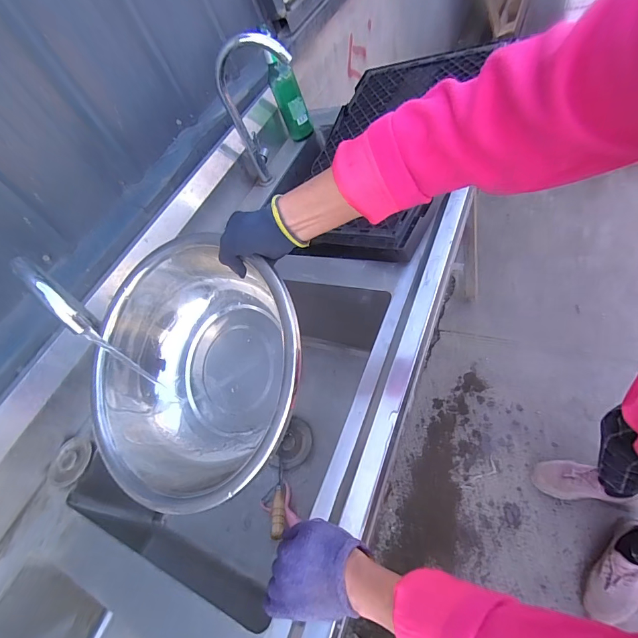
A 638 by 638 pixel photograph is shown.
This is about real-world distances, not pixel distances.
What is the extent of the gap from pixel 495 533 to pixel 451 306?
30.60 inches

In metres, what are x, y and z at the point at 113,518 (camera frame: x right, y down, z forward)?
(-0.370, 0.359, 0.679)

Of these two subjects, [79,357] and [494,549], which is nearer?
[79,357]

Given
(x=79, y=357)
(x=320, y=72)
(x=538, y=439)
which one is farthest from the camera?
(x=320, y=72)

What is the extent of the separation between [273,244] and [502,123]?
0.843 ft

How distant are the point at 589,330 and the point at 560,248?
358mm

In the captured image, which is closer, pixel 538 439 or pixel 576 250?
pixel 538 439

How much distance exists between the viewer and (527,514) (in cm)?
102.6

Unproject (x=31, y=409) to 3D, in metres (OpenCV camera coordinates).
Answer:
(-0.478, 0.151, 0.628)

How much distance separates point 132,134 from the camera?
2.630 feet

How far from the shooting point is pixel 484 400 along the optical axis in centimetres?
124.9

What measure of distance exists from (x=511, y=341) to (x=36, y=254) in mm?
1382

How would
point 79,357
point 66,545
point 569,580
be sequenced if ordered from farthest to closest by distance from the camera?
point 569,580 > point 79,357 > point 66,545

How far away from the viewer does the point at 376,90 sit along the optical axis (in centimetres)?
95.8

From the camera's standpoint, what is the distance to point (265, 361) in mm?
581

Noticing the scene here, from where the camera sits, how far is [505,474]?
1100 millimetres

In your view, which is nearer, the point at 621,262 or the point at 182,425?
the point at 182,425

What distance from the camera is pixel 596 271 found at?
1386mm

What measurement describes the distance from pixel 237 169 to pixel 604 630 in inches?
38.67

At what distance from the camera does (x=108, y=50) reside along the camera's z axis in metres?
0.74

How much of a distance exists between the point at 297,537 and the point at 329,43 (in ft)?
4.74

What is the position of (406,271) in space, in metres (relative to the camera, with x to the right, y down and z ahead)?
(0.155, -0.084, 0.669)

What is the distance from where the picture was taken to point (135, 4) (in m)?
0.78
